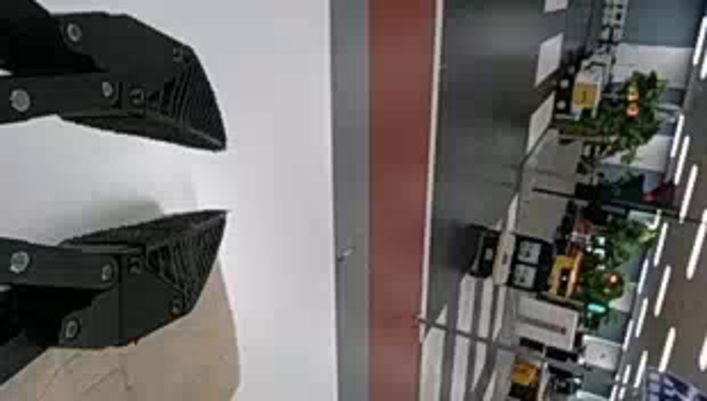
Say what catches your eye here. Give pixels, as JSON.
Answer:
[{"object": "towel", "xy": [126, 393]}]

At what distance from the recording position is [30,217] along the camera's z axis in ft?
1.032

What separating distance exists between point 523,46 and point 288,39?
18.038 ft

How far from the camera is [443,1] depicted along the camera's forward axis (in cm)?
301.9

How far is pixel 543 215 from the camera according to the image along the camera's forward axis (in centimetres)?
918.8

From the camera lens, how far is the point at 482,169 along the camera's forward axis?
4.728 metres

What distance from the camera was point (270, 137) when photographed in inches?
19.17

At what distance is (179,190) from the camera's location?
0.407m

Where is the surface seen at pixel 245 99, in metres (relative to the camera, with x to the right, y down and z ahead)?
(-0.096, -0.091, 0.448)

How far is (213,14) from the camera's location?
0.396m

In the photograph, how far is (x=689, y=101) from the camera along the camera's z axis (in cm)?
1148.6

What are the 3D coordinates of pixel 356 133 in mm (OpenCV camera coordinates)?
(20, -322, 2348)

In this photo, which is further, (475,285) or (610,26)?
(610,26)

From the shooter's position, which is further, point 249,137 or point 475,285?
point 475,285

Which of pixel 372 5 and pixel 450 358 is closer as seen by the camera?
pixel 372 5

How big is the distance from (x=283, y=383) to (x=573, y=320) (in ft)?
25.364

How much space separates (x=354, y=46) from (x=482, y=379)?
6.000m

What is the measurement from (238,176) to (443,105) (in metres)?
3.097
